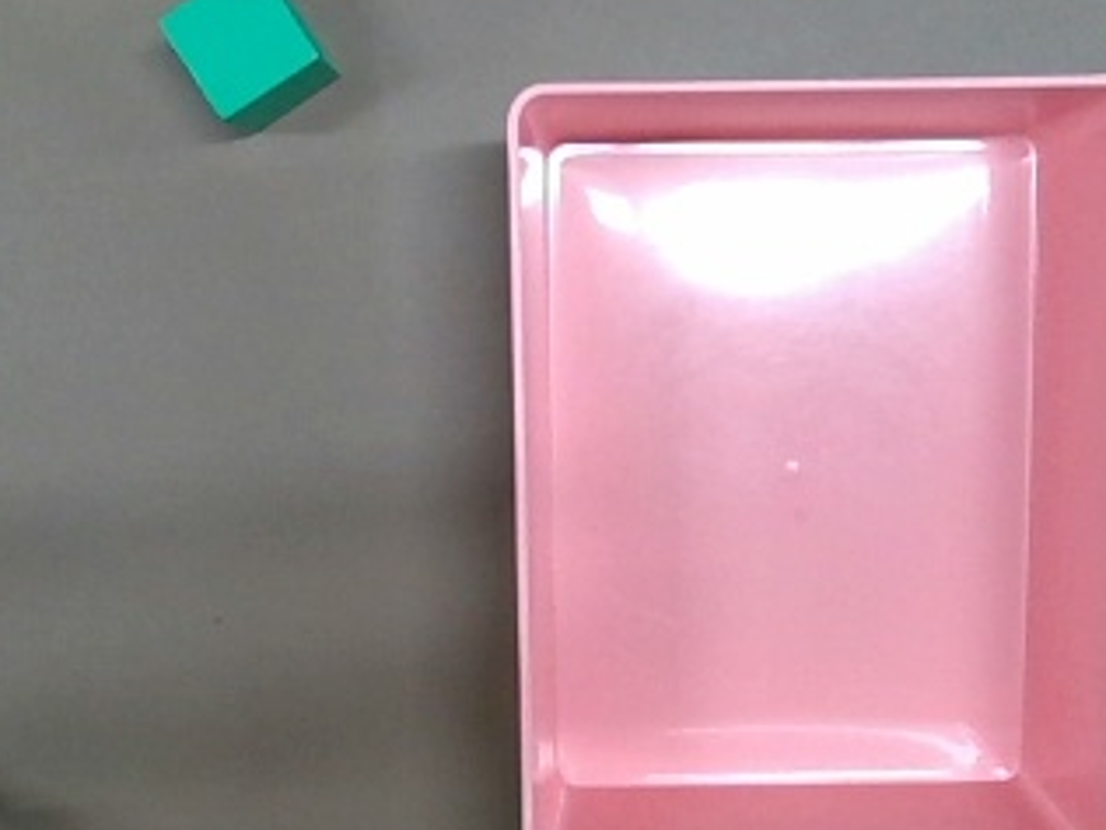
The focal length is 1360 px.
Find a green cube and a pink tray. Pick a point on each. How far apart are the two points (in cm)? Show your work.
Green cube: pixel (239, 36), depth ~ 55.6 cm
Pink tray: pixel (831, 316), depth ~ 61.3 cm
Gap in the image plane ~ 27.6 cm
Depth gap = 61.3 - 55.6 = 5.7 cm
Distance = sqrt(gap in the image plane**2 + depth gap**2) = sqrt(27.6**2 + 5.7**2) = 28.2 cm
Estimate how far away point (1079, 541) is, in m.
0.573
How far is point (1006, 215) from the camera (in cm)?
60.5
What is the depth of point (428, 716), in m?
0.643
